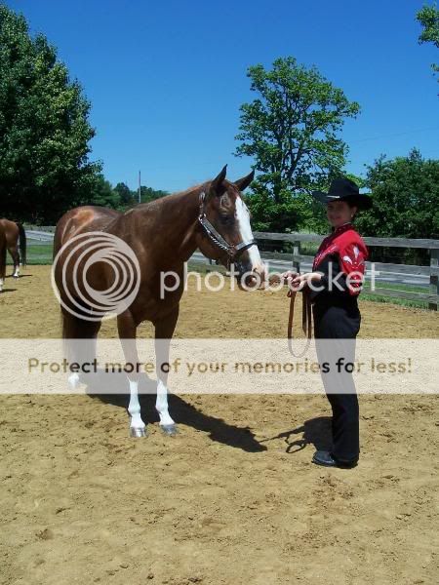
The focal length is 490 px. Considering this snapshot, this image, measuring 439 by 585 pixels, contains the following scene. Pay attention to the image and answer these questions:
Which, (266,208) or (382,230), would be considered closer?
(382,230)

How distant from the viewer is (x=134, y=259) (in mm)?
3990

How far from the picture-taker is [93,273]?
479 centimetres

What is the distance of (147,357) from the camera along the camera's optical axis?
634 cm

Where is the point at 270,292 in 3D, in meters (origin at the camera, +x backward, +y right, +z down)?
(-11.44, 1.19, -0.01)

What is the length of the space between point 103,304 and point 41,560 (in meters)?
2.60

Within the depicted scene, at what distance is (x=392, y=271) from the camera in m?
10.0

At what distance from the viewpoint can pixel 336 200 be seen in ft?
10.7

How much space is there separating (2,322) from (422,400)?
21.2 ft

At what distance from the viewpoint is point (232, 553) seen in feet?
7.98

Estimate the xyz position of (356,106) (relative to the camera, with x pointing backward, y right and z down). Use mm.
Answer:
(-37625, 10480, -14210)

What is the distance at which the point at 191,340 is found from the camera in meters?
6.97

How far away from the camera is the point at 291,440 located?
3.91 metres

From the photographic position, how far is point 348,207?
10.9 feet

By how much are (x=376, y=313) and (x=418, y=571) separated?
7.04 meters

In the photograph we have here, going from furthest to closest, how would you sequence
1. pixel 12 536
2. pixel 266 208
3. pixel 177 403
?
pixel 266 208
pixel 177 403
pixel 12 536

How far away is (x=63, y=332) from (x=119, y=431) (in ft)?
6.04

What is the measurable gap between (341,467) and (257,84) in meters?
38.2

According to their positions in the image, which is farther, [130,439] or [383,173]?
[383,173]

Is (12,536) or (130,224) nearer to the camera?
(12,536)

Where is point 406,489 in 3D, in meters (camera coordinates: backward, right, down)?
(-3.08, 1.17, 1.24)

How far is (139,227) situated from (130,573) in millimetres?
2527

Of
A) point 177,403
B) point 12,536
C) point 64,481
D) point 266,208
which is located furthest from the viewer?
point 266,208
